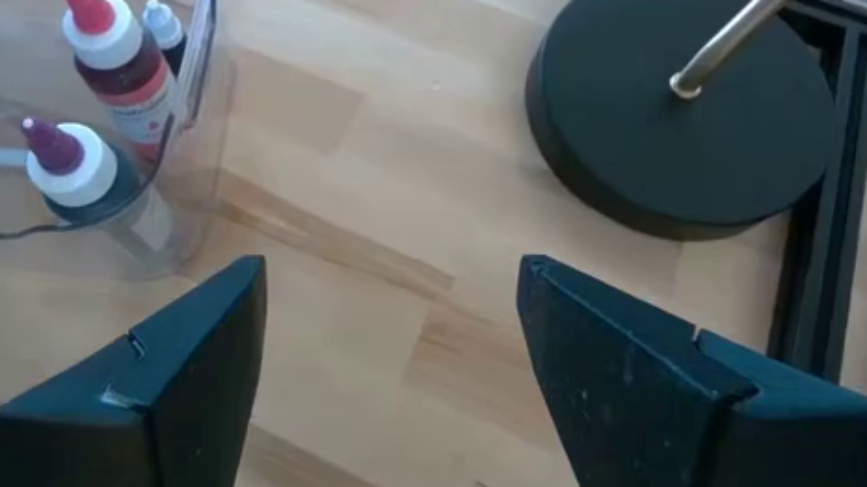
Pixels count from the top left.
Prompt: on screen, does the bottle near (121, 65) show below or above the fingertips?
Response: Above

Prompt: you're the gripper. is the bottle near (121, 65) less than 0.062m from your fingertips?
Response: No

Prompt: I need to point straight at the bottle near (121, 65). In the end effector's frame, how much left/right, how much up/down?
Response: 0.086m to the left and 0.022m up

